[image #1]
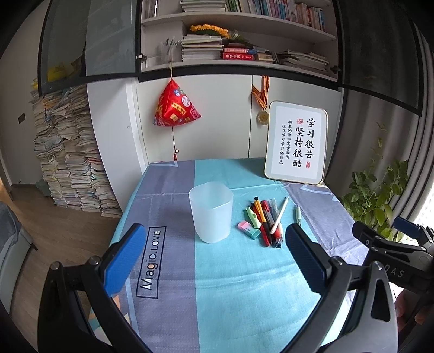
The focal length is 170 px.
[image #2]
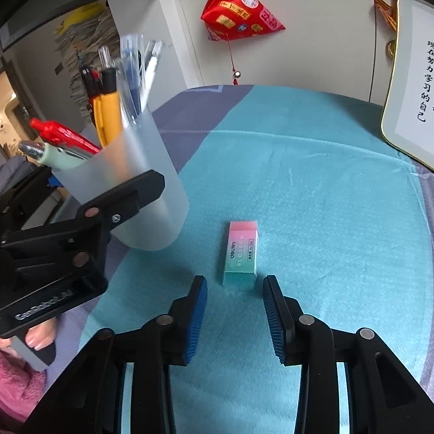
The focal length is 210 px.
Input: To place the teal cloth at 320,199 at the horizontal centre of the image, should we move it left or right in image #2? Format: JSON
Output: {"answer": "left"}
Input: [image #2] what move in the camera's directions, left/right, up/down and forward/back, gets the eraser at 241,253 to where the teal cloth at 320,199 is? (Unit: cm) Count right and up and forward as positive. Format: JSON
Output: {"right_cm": 6.6, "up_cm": 3.9, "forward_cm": 2.5}
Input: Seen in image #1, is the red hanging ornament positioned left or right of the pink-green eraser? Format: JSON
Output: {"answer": "left"}
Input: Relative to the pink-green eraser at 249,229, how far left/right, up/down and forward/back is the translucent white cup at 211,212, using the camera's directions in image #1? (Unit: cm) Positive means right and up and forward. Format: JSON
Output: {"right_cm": -7.2, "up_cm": 5.0, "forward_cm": -6.1}
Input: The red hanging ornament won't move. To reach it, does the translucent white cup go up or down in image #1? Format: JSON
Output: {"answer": "up"}
